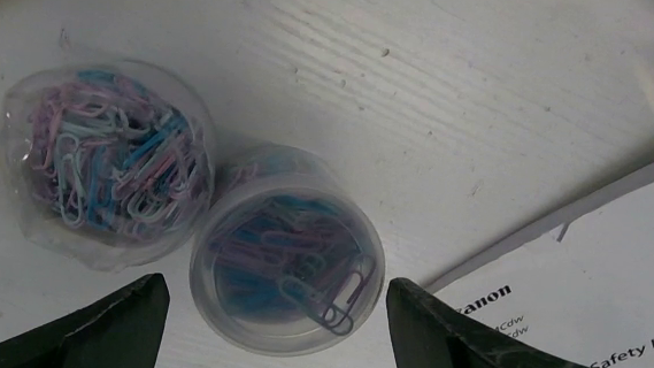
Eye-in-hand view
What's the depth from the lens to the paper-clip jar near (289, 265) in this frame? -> around 14.4 cm
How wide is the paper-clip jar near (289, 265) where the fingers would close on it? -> around 6.1 cm
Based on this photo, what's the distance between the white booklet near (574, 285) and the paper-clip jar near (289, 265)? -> around 14.6 cm
